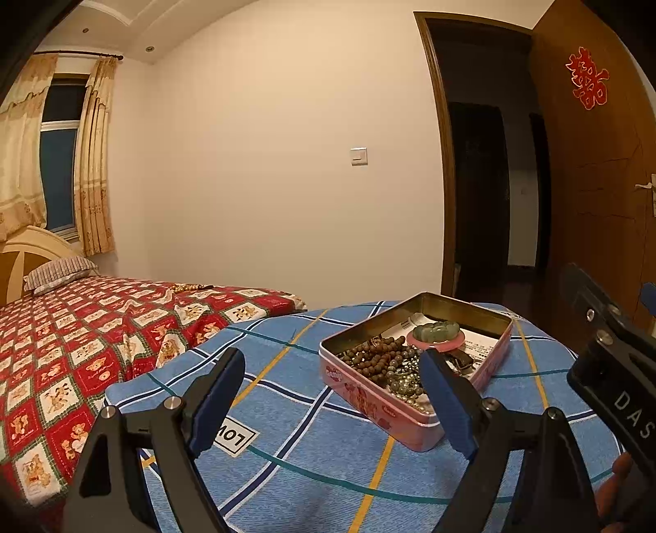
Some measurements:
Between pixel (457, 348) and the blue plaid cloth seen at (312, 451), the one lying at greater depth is pixel (457, 348).
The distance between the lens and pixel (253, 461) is 165 millimetres.
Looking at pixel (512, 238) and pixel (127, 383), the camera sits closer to pixel (127, 383).
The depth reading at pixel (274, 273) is 1609 millimetres.
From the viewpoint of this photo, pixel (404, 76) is 1012 millimetres away.
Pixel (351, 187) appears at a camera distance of 1316 millimetres.
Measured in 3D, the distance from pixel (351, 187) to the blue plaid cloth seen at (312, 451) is 1326 millimetres.
